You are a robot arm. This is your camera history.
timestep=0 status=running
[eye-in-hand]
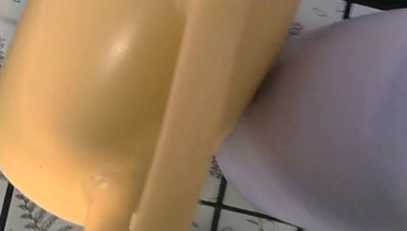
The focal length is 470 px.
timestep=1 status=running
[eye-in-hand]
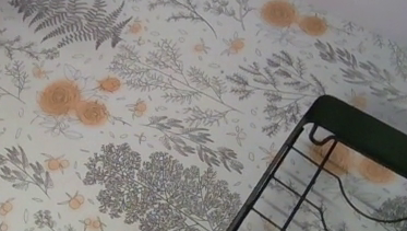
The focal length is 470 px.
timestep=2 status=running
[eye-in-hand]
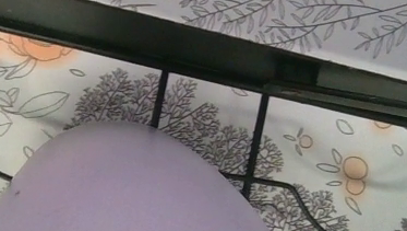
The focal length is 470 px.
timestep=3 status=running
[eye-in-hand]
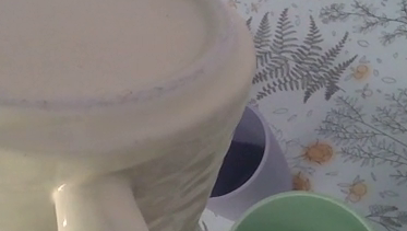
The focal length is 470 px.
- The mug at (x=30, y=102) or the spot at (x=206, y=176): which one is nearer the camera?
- The mug at (x=30, y=102)
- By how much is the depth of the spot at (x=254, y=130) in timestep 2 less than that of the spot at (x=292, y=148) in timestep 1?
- 25 centimetres
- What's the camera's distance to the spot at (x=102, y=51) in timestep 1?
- About 52 centimetres
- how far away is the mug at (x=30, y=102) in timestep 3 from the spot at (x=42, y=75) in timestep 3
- About 1 centimetre
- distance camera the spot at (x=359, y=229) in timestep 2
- About 21 centimetres
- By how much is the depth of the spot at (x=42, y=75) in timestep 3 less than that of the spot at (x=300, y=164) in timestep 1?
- 37 centimetres
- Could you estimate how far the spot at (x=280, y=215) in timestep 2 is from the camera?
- About 20 centimetres
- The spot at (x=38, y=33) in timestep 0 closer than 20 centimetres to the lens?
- Yes
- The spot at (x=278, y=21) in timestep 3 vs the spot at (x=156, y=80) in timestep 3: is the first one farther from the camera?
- Yes
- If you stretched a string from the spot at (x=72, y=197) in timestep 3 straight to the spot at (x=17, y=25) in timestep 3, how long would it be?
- About 5 centimetres
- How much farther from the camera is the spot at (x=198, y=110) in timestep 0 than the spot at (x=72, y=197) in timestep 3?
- 2 centimetres
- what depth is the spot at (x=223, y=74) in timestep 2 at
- About 16 centimetres
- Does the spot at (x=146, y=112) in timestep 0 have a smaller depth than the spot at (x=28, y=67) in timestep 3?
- No
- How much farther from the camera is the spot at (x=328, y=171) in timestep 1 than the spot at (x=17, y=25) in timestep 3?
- 33 centimetres
